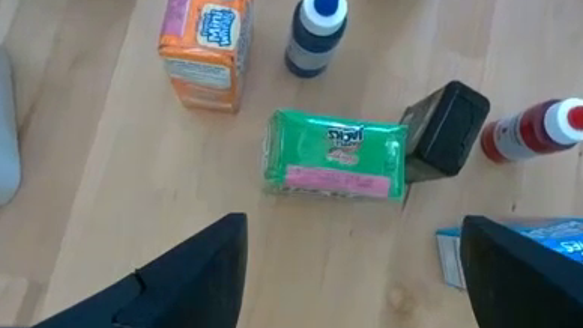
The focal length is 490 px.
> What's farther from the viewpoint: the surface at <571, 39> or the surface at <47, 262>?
The surface at <571, 39>
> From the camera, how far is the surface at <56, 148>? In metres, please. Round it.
0.36 m
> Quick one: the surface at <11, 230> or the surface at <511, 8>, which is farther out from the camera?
The surface at <511, 8>
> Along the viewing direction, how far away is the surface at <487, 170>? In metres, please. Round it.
0.39 m
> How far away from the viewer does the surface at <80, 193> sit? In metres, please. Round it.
0.35 m
